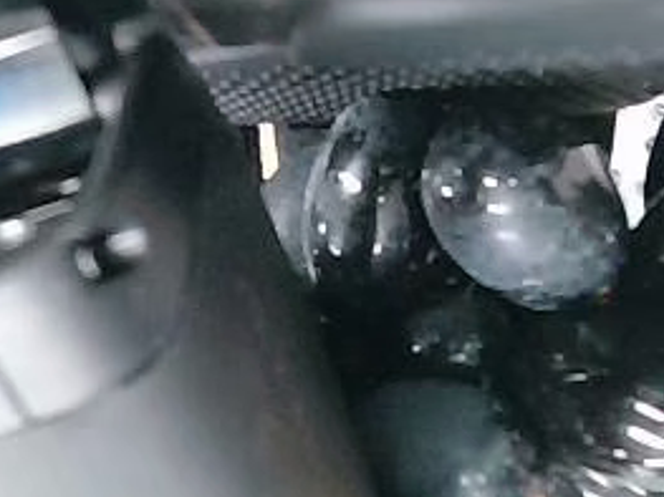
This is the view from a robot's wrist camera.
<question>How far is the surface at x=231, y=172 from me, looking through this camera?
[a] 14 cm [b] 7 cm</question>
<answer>b</answer>
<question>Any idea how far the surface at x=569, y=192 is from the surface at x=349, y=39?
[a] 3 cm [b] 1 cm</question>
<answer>a</answer>
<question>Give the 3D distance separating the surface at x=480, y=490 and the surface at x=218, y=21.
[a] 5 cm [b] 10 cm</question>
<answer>a</answer>
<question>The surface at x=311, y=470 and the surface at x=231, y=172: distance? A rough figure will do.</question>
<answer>3 cm</answer>
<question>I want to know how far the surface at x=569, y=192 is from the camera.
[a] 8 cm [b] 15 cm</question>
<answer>a</answer>
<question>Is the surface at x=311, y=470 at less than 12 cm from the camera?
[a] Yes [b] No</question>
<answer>a</answer>
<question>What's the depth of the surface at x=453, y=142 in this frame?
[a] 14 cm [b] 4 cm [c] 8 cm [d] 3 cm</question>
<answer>c</answer>
